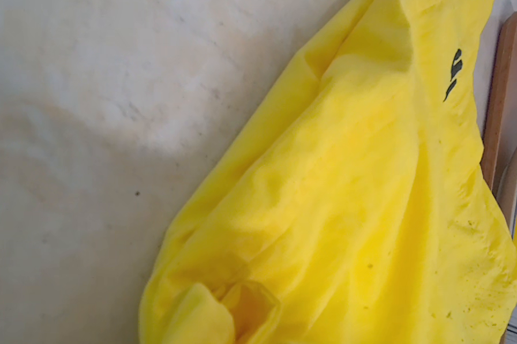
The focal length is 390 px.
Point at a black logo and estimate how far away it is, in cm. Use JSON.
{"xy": [455, 67], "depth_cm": 22.8}
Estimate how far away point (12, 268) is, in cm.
8.1
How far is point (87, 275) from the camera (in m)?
0.094
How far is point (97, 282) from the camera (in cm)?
9.6
